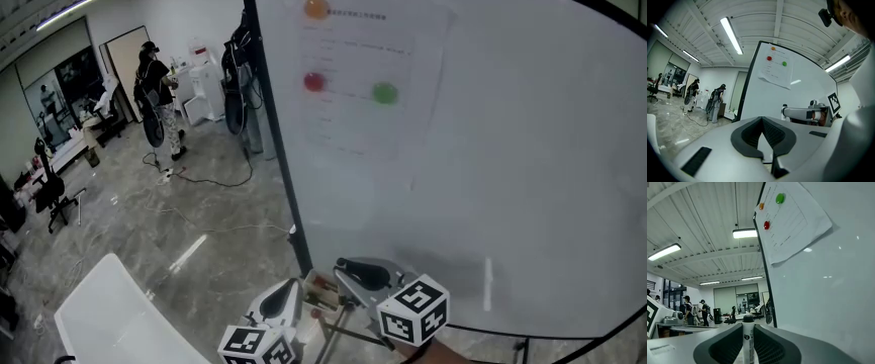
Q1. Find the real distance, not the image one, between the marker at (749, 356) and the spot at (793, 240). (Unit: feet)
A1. around 0.7 feet

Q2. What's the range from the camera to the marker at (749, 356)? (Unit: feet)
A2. around 0.3 feet

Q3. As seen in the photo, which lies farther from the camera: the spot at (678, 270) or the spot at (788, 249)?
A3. the spot at (678, 270)

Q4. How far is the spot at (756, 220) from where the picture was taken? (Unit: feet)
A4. around 1.2 feet

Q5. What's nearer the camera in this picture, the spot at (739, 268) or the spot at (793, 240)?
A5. the spot at (793, 240)

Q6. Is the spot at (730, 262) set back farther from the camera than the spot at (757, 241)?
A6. yes

